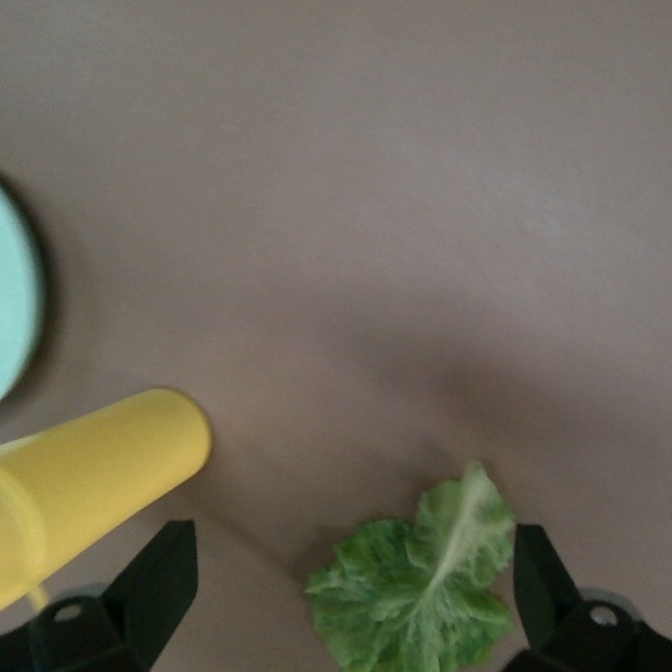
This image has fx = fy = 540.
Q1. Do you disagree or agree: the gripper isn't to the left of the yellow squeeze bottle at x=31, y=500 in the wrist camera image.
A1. Agree.

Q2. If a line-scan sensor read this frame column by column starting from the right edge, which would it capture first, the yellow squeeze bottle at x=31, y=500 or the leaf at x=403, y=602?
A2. The leaf.

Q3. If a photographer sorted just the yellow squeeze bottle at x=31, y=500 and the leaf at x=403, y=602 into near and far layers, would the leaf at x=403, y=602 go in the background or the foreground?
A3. The background.

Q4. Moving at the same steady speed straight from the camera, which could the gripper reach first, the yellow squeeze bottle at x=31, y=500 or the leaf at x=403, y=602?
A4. The yellow squeeze bottle.

